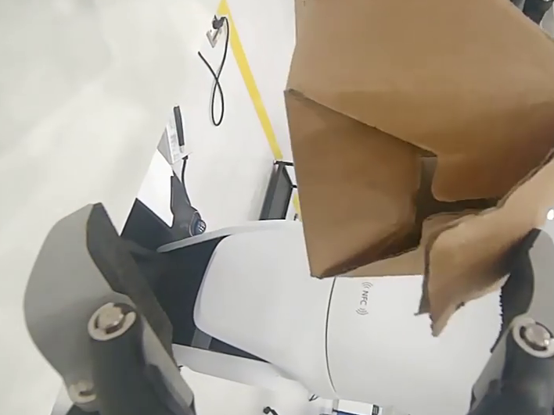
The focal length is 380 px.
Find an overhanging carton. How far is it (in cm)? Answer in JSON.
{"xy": [440, 119], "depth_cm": 9.1}
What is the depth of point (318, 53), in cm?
10.1
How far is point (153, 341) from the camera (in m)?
0.078
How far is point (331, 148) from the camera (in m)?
0.100
